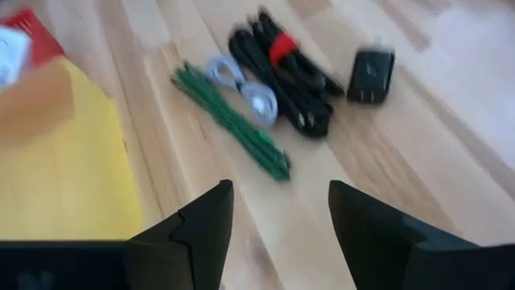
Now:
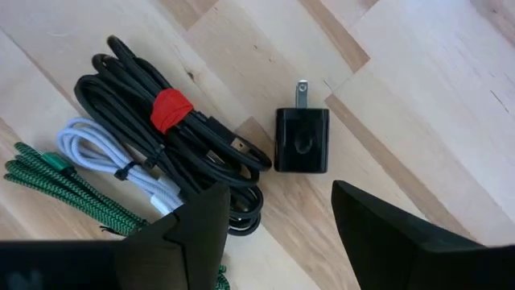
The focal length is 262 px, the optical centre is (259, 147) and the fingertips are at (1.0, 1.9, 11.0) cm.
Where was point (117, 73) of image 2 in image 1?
[258, 32]
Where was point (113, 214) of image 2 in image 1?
[223, 107]
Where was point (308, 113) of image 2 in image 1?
[379, 55]
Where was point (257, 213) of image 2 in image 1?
[323, 128]
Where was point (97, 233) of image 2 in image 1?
[204, 126]
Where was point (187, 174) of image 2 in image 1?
[279, 88]
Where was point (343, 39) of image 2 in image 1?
[408, 27]
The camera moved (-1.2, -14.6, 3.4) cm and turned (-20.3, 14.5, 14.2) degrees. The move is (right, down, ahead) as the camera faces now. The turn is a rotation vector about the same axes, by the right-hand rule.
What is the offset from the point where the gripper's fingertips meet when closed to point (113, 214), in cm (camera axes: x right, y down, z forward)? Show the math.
In image 1: (223, 107)
Lens distortion: small
Corrected for the turn = (223, 107) rotated by (20.3, -14.5, -14.2) degrees = (118, 17)
Shift in y = 17 − 214 = -197 px
Pixels from centre = 17 − 147 = -130 px
Depth = (focal length × move down − pixels from centre × move ahead) ÷ shift = (262 × (-14.6) − (-130) × 3.4) ÷ (-197) = (-3825.2 − (-442)) ÷ (-197) = -3383.2 ÷ (-197) = 17.2 cm
Right of the camera ≈ -9.7 cm
Down from the camera ≈ 4.5 cm
Offset = (right, down, depth) − fingertips = (-9.7, 4.5, 17.2) − (1.0, 1.9, 11.0) = (-10.7, 2.6, 6.2) cm
Would the fingertips close on that exact spot? no
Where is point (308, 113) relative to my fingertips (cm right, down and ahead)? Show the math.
In image 1: (379, 55)
Lens distortion: small
Corrected for the turn = (379, 55) rotated by (20.3, -14.5, -14.2) degrees = (282, -81)
Shift in y = -81 − 113 = -194 px
Pixels from centre = -81 − 147 = -228 px
Depth = (focal length × move down − pixels from centre × move ahead) ÷ shift = (262 × (-14.6) − (-228) × 3.4) ÷ (-194) = (-3825.2 − (-775.2)) ÷ (-194) = -3050 ÷ (-194) = 15.7 cm
Right of the camera = (x − centre x) × depth ÷ focal length = (308 − 259) × 15.7 ÷ 262 = 2.9 cm
Down from the camera = (y − centre y) × depth ÷ focal length = (113 − 147) × 15.7 ÷ 262 = -2.0 cm
Offset = (right, down, depth) − fingertips = (2.9, -2.0, 15.7) − (1.0, 1.9, 11.0) = (1.9, -3.9, 4.7) cm
Would the fingertips close on that exact spot? no
